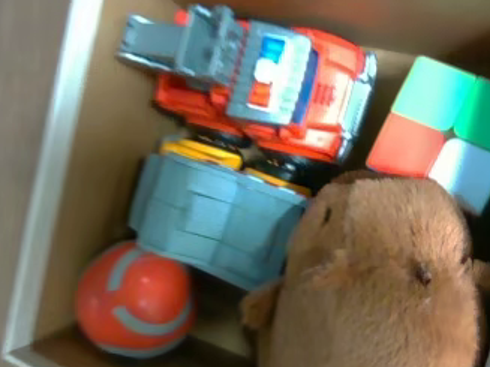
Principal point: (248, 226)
Q: From the gripper camera's point of view, where exactly is the grey block toy? Please answer with x, y, z in mm using the axes x right, y up, z backward.
A: [-18, 3, -214]
Q: Determine the 3D coordinates of the red toy truck in the camera frame, defined as x right, y up, z backward, and express them in mm.
A: [5, 58, -200]
Q: Provide the 3D position vector of the orange ball in the camera's frame, axes x right, y up, z backward, in mm.
A: [-51, -33, -217]
Q: Find the brown plush animal in the camera frame (x right, y up, z backward) and report its coordinates in mm.
A: [41, -30, -152]
